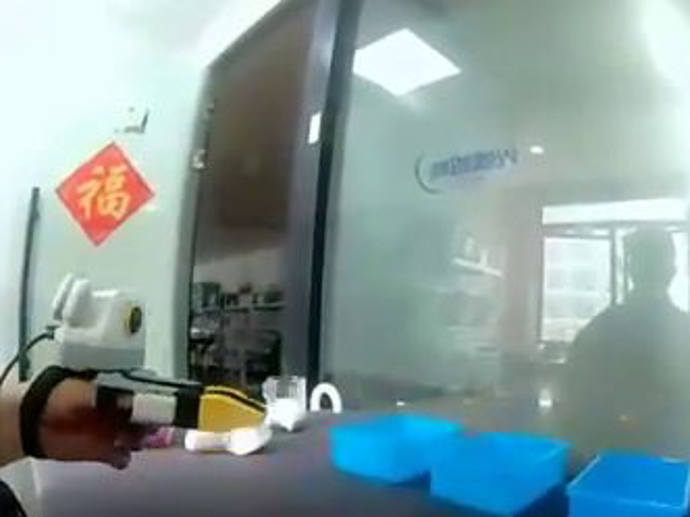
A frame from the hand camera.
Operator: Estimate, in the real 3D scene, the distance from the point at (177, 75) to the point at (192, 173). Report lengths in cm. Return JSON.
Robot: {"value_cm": 51.2}
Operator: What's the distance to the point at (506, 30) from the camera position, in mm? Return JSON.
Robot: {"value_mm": 822}
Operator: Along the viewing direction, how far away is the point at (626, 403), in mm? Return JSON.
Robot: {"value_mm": 550}
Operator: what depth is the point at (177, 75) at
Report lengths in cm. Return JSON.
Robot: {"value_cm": 188.3}
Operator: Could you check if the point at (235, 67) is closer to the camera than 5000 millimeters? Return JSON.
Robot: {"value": true}
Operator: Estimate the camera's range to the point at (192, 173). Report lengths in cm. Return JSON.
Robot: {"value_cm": 189.6}
